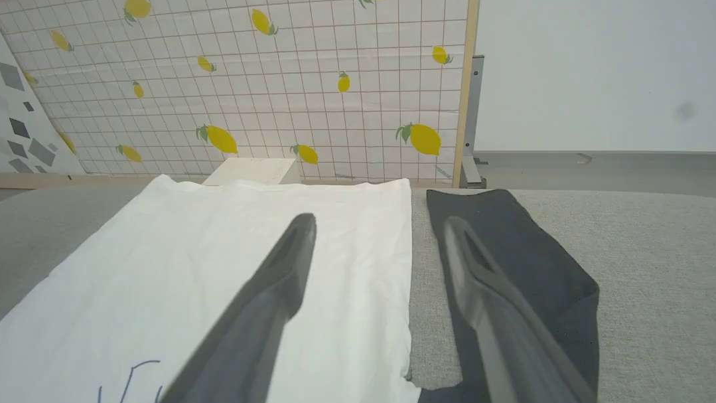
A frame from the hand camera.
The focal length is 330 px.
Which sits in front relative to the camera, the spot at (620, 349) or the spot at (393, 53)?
The spot at (620, 349) is nearer the lens.

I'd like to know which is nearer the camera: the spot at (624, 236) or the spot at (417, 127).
The spot at (624, 236) is nearer.

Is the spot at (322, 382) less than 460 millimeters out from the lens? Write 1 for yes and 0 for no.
1

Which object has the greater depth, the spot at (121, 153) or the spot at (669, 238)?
The spot at (121, 153), it's more distant.

